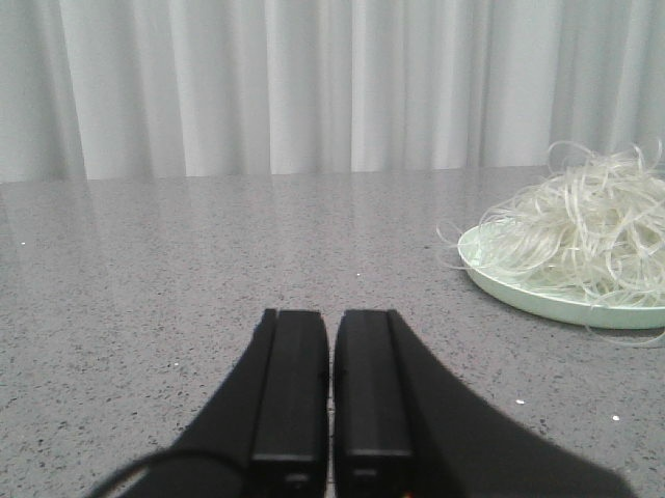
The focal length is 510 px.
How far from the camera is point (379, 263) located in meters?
0.443

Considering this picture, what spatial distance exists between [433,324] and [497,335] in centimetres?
4.0

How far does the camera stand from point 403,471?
2.98 inches

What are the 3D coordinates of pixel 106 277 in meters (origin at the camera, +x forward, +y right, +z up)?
(0.434, -0.192, -0.044)

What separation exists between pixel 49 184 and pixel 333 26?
1.616ft

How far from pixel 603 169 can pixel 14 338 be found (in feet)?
1.386

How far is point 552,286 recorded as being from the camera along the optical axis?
1.146 feet

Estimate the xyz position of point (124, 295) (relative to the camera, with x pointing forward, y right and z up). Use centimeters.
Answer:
(40.0, -16.3, -5.4)

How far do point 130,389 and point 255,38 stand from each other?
1.924 feet

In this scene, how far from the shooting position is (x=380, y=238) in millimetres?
503

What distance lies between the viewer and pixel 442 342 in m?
0.317

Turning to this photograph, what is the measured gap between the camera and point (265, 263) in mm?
452

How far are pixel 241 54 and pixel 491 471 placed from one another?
768mm

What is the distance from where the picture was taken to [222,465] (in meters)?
0.066

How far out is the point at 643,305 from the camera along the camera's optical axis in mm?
326

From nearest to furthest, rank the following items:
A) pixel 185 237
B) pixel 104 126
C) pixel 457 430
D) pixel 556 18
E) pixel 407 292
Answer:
pixel 457 430 < pixel 407 292 < pixel 185 237 < pixel 556 18 < pixel 104 126

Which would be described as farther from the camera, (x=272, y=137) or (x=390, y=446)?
(x=272, y=137)

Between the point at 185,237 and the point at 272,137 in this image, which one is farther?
the point at 272,137

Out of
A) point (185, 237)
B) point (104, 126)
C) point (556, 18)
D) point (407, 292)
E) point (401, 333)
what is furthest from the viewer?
point (104, 126)

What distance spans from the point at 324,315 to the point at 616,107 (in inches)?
25.56

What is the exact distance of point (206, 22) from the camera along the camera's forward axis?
0.733 m

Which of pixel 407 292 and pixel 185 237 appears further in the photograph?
pixel 185 237

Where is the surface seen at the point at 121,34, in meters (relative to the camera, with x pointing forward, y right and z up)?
(0.742, -0.307, 0.277)
